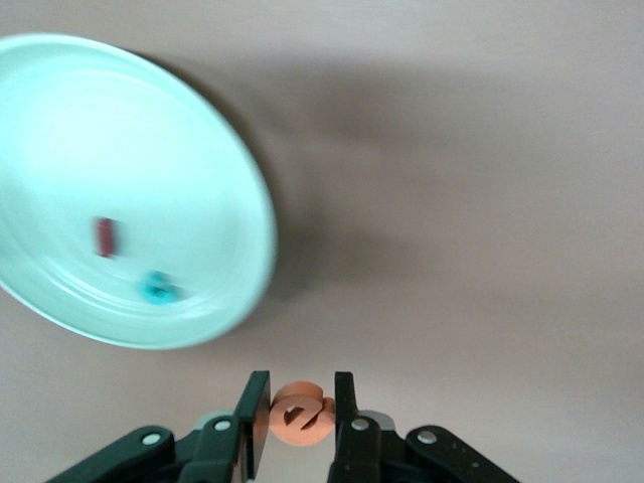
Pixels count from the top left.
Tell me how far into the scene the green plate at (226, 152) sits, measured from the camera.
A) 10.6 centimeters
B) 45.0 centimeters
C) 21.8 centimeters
C)
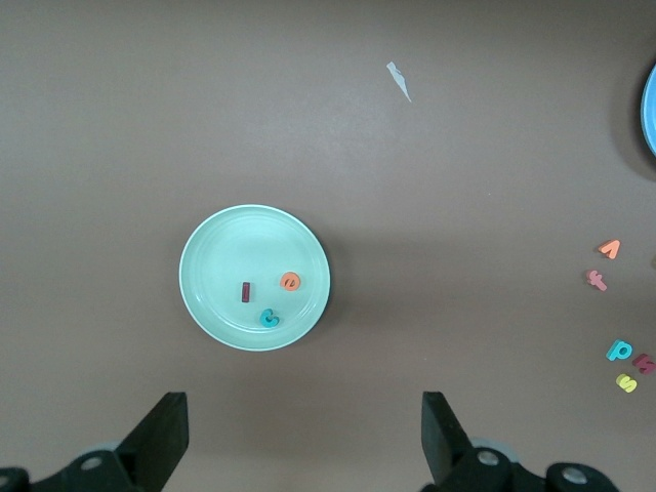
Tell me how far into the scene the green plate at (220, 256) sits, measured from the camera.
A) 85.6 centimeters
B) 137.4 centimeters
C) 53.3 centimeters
C)
